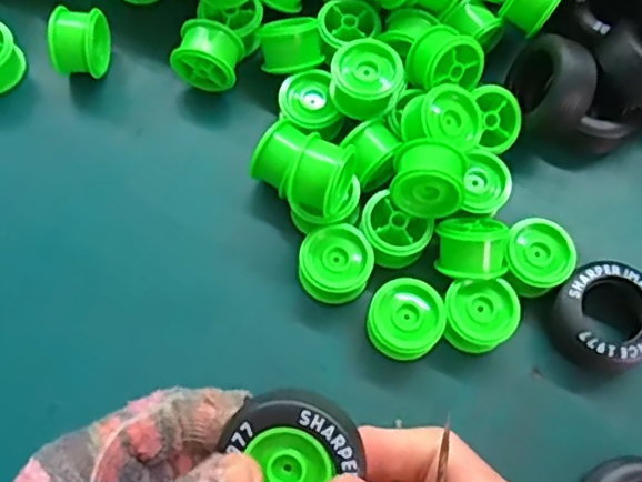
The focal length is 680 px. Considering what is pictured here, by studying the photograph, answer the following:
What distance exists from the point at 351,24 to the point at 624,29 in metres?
0.136

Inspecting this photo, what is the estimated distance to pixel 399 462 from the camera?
241 mm

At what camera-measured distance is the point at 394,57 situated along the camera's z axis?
1.059ft

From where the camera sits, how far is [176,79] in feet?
1.209

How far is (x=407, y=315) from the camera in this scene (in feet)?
1.002

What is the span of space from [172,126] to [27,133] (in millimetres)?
77

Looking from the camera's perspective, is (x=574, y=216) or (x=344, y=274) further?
(x=574, y=216)

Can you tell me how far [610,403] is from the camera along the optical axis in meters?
0.316

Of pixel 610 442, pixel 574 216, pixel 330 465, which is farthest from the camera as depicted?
pixel 574 216

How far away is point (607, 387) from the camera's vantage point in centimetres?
31.9

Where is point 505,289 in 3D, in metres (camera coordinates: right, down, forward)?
(0.085, 0.022, 0.310)

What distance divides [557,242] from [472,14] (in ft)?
0.413

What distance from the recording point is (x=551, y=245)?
0.321 m

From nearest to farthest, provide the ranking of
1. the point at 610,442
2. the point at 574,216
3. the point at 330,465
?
1. the point at 330,465
2. the point at 610,442
3. the point at 574,216

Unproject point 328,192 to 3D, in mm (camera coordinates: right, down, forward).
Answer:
(3, -21, 293)

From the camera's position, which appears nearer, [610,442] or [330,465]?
[330,465]

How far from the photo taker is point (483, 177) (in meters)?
0.331

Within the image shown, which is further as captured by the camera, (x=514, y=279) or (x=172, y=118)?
(x=172, y=118)

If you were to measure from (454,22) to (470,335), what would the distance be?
0.163m

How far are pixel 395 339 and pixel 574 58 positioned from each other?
16.0 cm

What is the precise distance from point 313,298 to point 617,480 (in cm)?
15.3

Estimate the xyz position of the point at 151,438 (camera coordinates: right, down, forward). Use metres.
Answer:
(-0.060, 0.070, 0.240)

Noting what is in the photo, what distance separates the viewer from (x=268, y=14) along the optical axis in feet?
1.178
